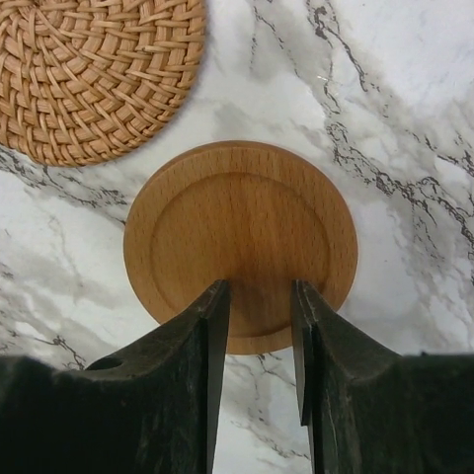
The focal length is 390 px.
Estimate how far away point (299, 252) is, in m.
0.15
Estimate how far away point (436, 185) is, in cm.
14.8
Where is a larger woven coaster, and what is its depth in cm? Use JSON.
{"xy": [70, 83], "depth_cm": 12.5}
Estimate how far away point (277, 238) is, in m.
0.15
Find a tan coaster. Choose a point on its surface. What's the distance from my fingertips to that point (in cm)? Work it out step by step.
Where the fingertips would meet: at (259, 286), depth ≈ 14.9 cm
Tan coaster: at (241, 212), depth ≈ 14.3 cm
Forward = object depth - fingertip depth = 14.3 - 14.9 = -0.6 cm
Right of the fingertips ≈ -0.6 cm
Down from the fingertips ≈ -2.8 cm
Distance = sqrt(forward^2 + right^2 + down^2) = sqrt((-0.6)^2 + (-0.6)^2 + (-2.8)^2) = 2.9 cm
